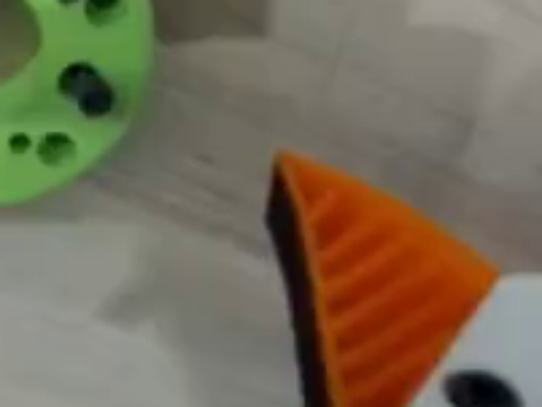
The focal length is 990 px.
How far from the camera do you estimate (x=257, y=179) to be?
275 millimetres

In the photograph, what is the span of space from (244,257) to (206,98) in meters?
0.053

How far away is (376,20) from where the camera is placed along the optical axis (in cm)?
25.6

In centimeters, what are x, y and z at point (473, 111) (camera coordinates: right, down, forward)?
(5.2, -2.5, 27.5)

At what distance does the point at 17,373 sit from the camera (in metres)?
0.297

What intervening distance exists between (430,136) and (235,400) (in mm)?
104

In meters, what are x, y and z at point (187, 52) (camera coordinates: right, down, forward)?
(-0.021, -0.038, 0.250)

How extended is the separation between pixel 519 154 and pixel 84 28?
129 mm

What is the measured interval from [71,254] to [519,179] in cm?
12.6

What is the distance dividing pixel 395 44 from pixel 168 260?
0.284 feet

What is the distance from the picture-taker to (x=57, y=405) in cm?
30.7

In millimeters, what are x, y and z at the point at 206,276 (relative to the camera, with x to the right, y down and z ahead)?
(-19, 21, 289)

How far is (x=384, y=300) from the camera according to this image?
14.4cm

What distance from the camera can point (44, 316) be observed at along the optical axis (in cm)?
28.7

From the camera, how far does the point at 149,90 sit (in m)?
0.254

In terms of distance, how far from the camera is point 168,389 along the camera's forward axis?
0.310m

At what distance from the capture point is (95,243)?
0.277 meters

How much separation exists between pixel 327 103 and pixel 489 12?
4.6 centimetres
